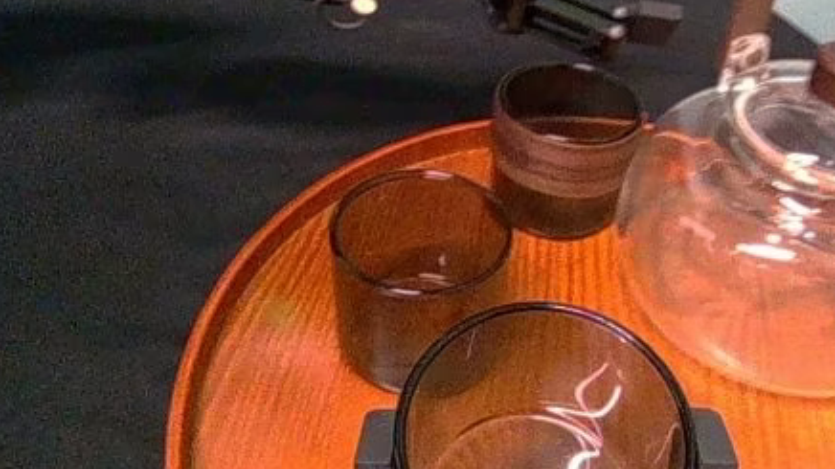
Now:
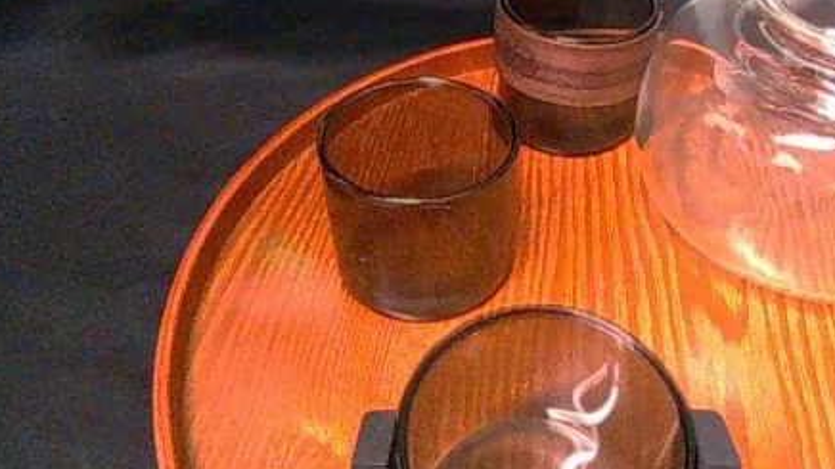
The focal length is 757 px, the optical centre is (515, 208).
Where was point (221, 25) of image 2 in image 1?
[231, 91]
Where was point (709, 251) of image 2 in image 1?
[679, 339]
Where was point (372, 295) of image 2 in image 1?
[370, 371]
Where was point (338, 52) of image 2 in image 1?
[341, 124]
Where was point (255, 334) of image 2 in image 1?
[258, 400]
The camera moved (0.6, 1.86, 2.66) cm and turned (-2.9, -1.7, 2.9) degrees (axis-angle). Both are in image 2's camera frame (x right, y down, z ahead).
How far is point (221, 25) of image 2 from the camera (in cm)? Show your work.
Match in image 1: (231, 91)
Lens distortion: small
Corrected for the turn = (231, 91) rotated by (2.9, 1.7, -2.9) degrees = (248, 67)
Disparity in y = 67 - 25 = 42 px
Pixels from centre = 67 - 208 = -141 px
Depth = (focal length * move down - pixels from centre * move ahead) / disparity = (757 * 1.86 - (-141) * 2.66) / 42 = (1408.02 - (-375.06)) / 42 = 1783.08 / 42 = 42.5 cm
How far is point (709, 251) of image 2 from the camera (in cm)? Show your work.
Match in image 1: (679, 339)
Lens distortion: small
Corrected for the turn = (679, 339) rotated by (2.9, 1.7, -2.9) degrees = (707, 292)
Disparity in y = 292 - 251 = 41 px
Pixels from centre = 292 - 208 = 84 px
Depth = (focal length * move down - pixels from centre * move ahead) / disparity = (757 * 1.86 - 84 * 2.66) / 41 = (1408.02 - 223.44) / 41 = 1184.58 / 41 = 28.9 cm
